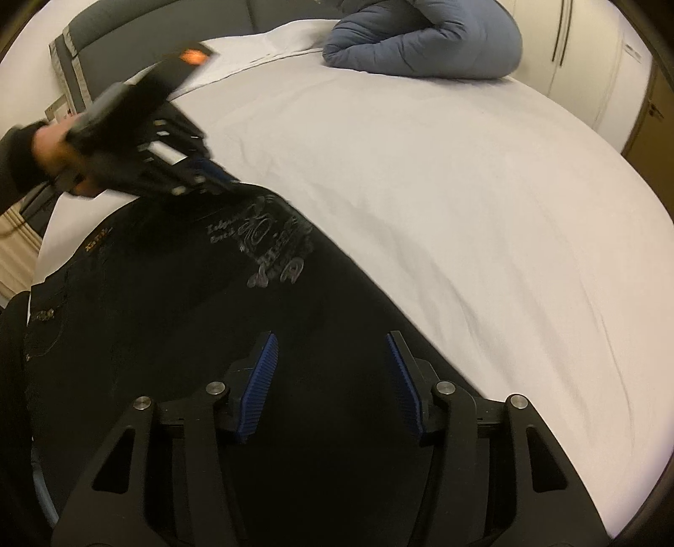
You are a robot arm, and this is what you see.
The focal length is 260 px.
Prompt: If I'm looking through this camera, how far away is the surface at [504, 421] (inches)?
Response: 2.5 inches

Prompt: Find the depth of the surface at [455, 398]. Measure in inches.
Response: 2.9 inches

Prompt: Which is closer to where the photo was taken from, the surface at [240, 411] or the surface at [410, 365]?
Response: the surface at [240, 411]

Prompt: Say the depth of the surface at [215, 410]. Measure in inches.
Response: 2.8 inches

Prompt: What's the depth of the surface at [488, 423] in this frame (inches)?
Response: 2.6 inches

